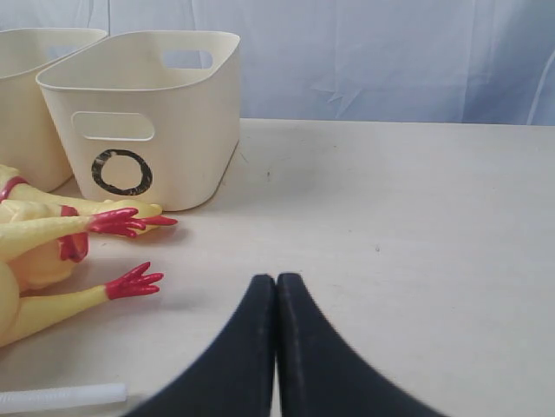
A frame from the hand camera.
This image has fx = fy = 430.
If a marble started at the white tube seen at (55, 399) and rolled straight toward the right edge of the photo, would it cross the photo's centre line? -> yes
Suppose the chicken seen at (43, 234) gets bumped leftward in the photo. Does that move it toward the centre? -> no
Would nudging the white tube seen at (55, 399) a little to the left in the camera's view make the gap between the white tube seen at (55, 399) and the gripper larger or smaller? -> larger
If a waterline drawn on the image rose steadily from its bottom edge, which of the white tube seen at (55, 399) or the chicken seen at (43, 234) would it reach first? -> the white tube
